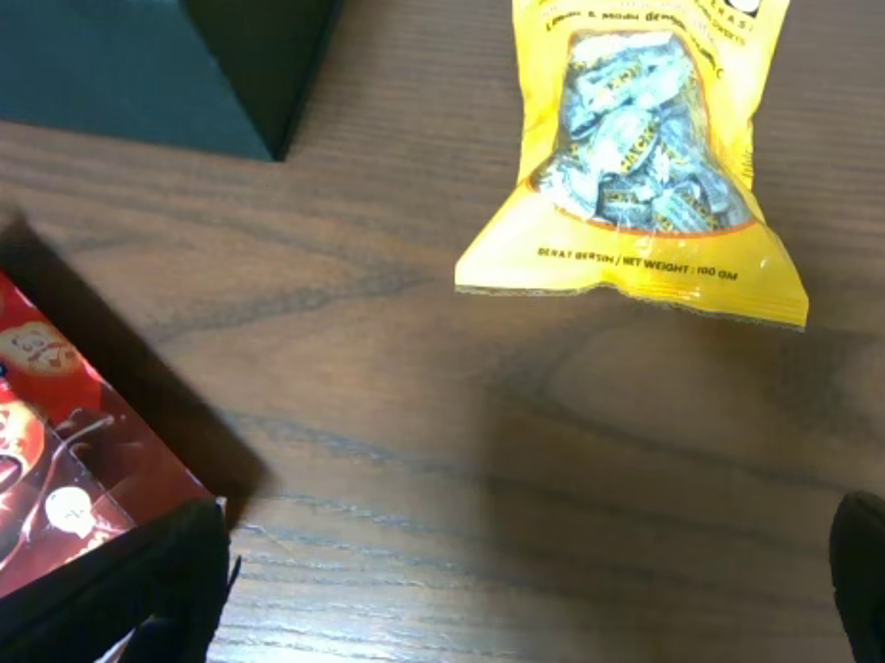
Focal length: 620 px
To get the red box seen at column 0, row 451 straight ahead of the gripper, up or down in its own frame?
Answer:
Down
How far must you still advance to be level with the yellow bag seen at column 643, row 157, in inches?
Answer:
About 5.2 inches
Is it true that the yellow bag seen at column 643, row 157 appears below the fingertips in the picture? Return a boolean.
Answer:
False
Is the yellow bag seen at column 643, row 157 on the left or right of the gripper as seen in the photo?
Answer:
Right
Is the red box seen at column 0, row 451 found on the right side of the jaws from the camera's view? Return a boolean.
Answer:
False
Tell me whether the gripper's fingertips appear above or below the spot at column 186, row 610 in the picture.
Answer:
Above
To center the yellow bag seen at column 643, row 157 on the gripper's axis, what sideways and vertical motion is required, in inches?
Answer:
Right: 1.5 inches and up: 1.4 inches
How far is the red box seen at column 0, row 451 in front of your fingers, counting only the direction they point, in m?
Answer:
About 0.054 meters
